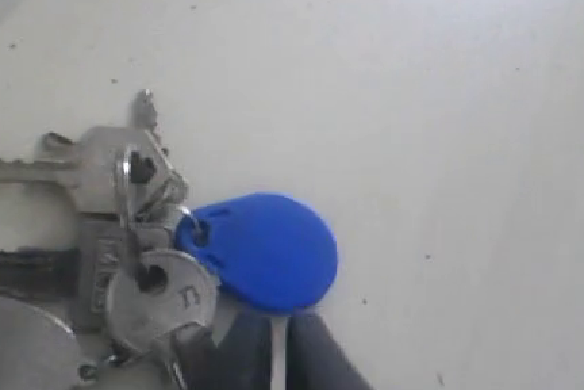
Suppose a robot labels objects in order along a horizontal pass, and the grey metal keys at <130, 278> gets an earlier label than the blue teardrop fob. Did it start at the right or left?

left

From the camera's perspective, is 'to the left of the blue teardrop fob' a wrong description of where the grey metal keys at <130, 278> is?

no

